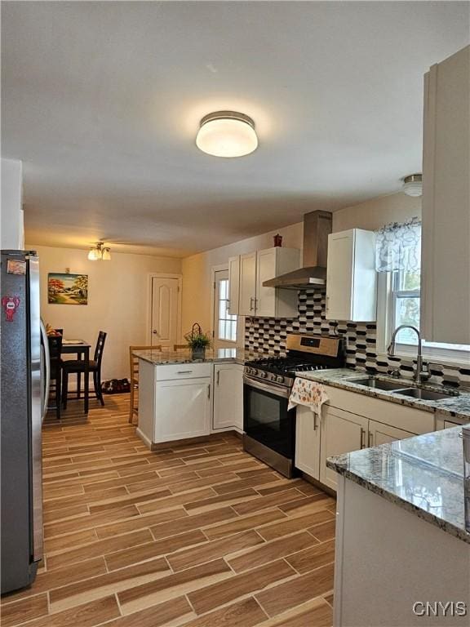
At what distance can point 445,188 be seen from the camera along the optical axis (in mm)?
931

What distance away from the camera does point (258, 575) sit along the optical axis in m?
1.96

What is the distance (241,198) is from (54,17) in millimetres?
2126

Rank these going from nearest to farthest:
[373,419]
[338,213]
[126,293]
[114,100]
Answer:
[114,100] → [373,419] → [338,213] → [126,293]

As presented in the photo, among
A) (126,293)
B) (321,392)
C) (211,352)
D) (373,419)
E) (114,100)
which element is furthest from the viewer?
(126,293)

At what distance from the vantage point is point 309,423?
2971mm

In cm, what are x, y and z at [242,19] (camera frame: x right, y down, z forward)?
(3, -97, 123)

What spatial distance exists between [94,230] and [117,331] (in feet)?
7.69

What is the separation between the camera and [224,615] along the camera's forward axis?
1703 millimetres

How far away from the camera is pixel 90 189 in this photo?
3.12 meters

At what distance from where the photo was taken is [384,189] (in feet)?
9.76

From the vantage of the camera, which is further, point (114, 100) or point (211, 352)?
point (211, 352)

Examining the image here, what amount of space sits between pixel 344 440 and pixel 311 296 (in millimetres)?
1629

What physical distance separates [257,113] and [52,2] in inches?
37.7

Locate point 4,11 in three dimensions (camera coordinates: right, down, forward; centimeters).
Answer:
(-76, -99, 123)

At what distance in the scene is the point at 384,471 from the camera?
1199mm

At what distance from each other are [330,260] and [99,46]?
2.31 metres

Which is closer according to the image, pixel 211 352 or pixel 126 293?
pixel 211 352

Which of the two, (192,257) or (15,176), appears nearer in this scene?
(15,176)

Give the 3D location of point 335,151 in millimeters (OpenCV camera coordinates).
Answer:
(615, -988, 2273)

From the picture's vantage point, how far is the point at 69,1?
119cm

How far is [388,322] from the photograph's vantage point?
10.1 ft

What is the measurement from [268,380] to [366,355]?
2.88 ft
